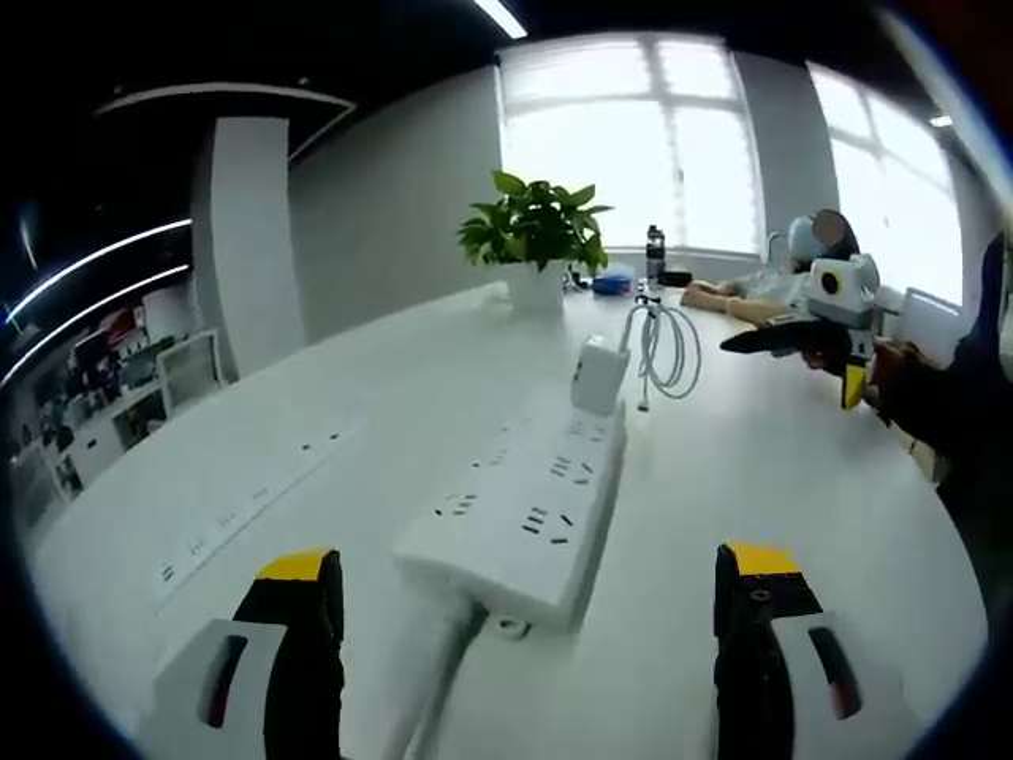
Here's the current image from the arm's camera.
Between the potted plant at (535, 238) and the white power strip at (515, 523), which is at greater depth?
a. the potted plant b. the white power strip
a
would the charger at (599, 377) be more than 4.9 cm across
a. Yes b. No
b
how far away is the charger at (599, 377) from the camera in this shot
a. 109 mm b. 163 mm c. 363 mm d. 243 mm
d
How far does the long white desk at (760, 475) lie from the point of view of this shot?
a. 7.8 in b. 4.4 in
a
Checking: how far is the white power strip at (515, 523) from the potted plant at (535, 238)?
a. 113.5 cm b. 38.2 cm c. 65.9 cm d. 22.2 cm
c
